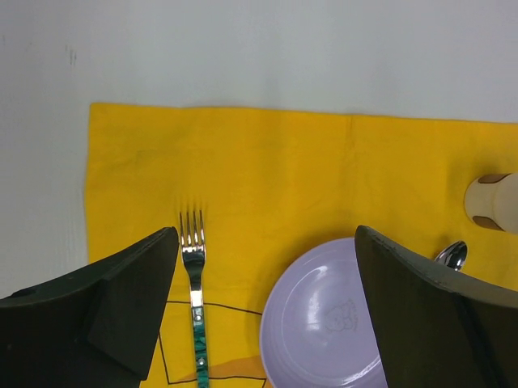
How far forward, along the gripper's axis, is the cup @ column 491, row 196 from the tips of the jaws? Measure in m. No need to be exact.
The cup @ column 491, row 196 is 0.15 m ahead.
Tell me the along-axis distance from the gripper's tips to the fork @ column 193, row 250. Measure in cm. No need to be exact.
About 8 cm, forward only.
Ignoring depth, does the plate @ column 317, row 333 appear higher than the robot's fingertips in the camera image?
Nope.
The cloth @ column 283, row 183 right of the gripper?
Yep.
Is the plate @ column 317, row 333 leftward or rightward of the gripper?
Easy: right.
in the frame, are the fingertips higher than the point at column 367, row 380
Yep.
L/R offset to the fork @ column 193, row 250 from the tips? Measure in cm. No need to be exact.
Maybe 7 cm left.
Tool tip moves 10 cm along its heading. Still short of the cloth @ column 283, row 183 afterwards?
Yep.
